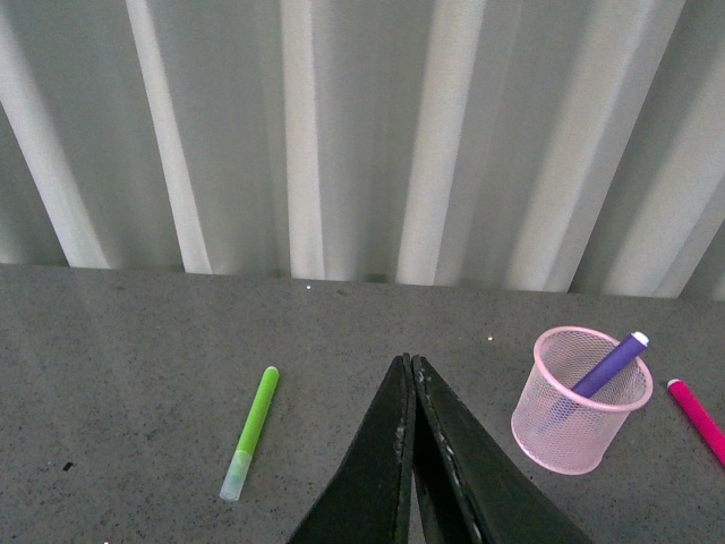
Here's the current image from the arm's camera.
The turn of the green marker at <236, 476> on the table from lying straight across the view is 84°.
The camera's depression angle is 33°.
